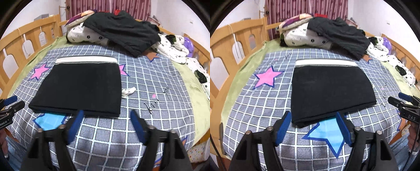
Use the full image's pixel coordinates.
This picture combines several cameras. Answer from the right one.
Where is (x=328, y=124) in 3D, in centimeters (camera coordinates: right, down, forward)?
(4.1, 9.5, 21.7)

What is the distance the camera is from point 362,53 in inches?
19.28

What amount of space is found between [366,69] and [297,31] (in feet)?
1.954

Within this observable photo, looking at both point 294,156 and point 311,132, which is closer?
point 294,156

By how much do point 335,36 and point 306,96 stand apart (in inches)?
19.19

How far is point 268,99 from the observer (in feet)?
0.872

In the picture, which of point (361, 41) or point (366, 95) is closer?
point (366, 95)

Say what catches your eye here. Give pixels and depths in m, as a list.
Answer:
- pink star [267,77]: 0.348 m
- checked blanket [262,105]: 0.247 m
- blue star [328,130]: 0.203 m
- black pants [328,89]: 0.258 m

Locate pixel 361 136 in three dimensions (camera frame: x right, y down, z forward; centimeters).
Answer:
(4.6, 4.3, 5.8)

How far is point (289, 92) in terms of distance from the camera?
0.964 feet

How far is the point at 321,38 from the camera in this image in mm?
531

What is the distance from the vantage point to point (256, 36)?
542 millimetres

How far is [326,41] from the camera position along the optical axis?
55.4 centimetres

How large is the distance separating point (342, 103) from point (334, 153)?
14.2 cm

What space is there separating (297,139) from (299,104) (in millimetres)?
101

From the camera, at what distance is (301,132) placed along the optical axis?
197mm

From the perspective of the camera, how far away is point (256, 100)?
257 mm

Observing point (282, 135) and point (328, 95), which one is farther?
point (328, 95)
